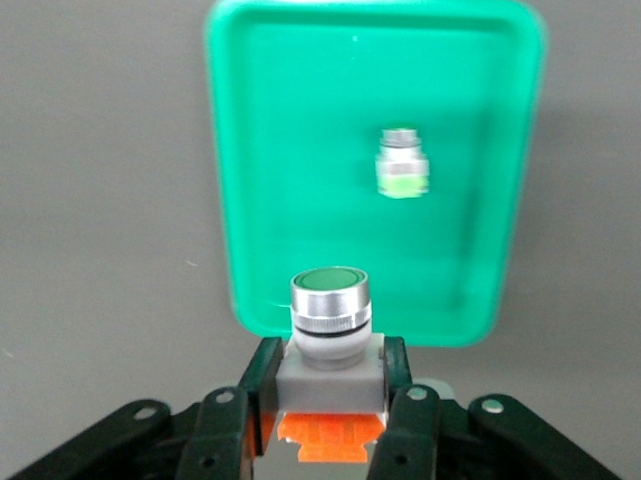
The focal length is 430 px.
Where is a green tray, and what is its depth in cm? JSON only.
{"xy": [314, 72], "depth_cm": 37.2}
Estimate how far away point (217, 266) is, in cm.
45.6
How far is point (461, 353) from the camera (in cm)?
49.5
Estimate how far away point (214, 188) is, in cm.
41.9
